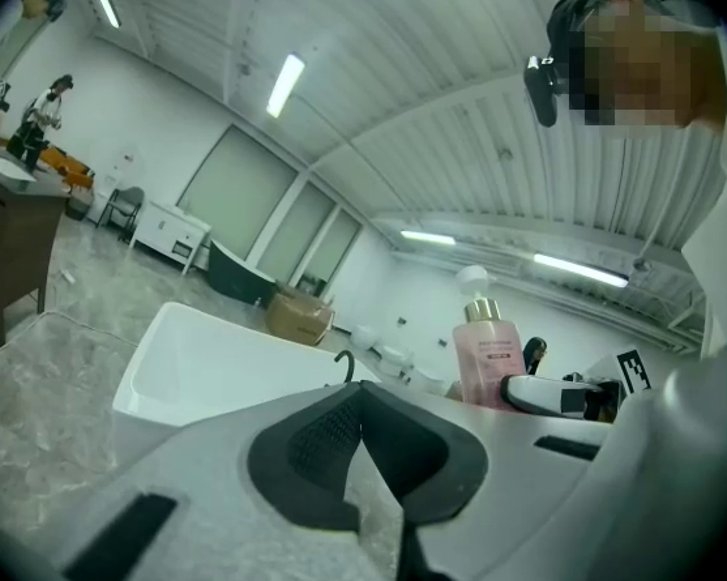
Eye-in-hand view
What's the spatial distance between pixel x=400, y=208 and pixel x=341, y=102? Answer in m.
2.31

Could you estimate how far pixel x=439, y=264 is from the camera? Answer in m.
4.44

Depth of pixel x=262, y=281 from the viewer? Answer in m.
3.10

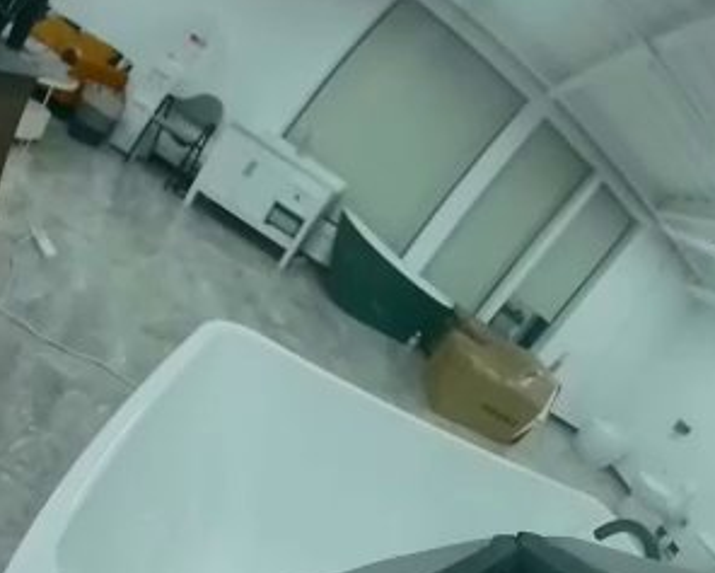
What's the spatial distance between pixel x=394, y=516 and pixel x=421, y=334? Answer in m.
2.42

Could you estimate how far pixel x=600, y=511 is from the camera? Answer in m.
1.01

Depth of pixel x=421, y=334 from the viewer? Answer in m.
3.28

